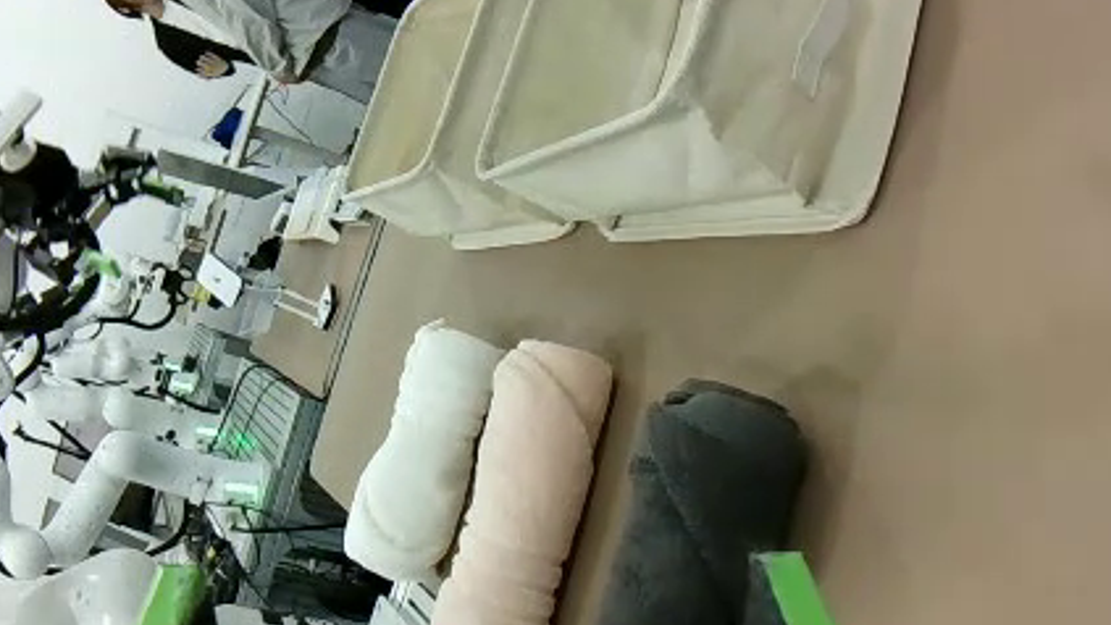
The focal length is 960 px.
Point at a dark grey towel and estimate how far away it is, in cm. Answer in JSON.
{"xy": [684, 579], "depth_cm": 41.7}
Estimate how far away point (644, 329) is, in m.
0.63
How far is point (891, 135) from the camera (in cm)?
46.2
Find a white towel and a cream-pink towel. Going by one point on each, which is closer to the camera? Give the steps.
White towel: at (416, 445), depth: about 75.7 cm
Cream-pink towel: at (523, 500), depth: about 59.3 cm
Depths: 59.3 < 75.7
Closer to the camera: cream-pink towel
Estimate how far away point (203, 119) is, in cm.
456.6
